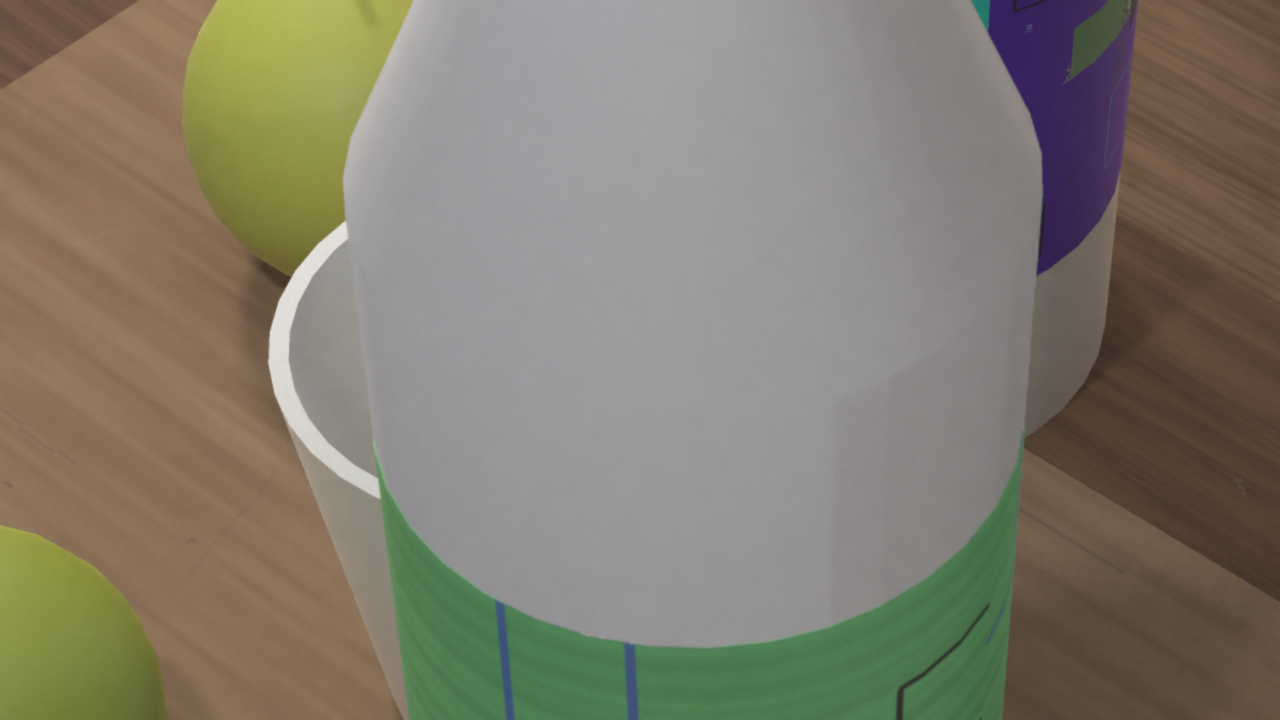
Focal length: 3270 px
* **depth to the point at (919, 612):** 36.3 cm
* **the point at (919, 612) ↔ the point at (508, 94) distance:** 8.1 cm
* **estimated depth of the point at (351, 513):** 48.1 cm
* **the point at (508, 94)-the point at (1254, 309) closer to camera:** the point at (508, 94)
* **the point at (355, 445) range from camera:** 52.3 cm
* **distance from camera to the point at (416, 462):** 35.6 cm
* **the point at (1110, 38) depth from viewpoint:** 52.8 cm
